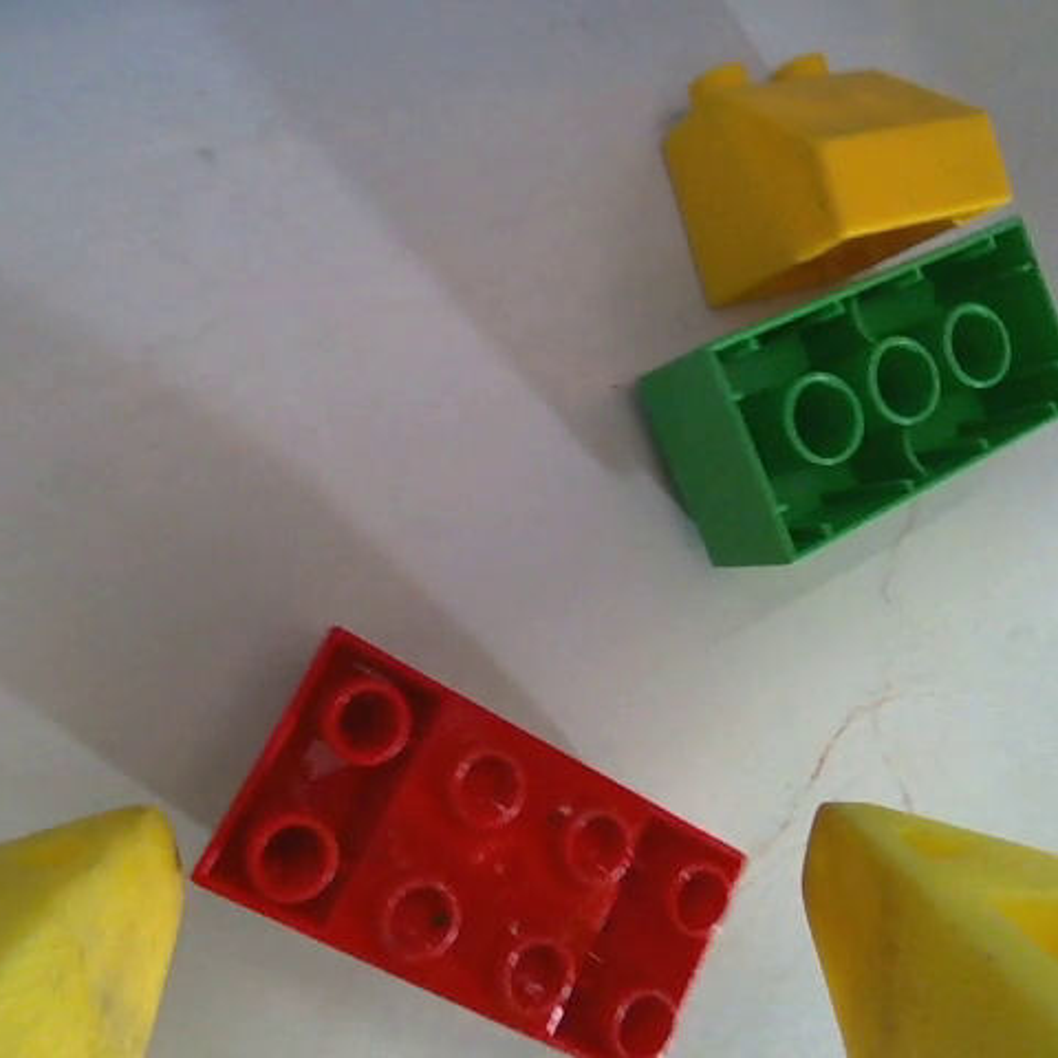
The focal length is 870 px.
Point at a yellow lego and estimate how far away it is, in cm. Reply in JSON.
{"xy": [812, 175], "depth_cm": 11.4}
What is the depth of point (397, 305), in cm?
12.4
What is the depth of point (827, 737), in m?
0.143
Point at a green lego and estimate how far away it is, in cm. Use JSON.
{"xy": [801, 424], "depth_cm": 12.7}
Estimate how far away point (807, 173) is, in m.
0.114
